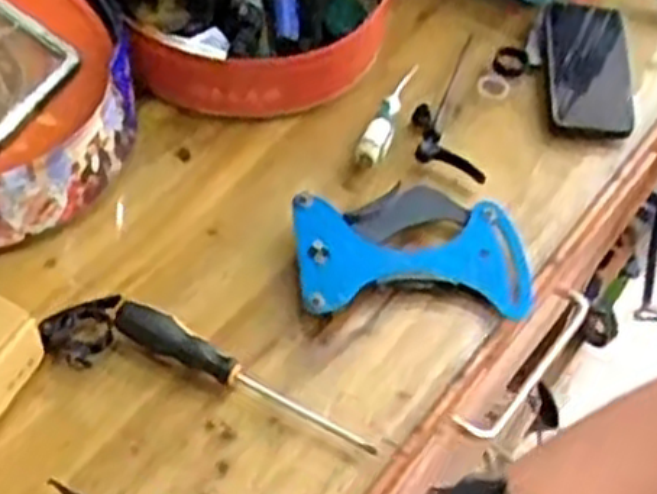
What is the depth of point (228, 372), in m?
0.74
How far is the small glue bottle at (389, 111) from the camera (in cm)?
91.1
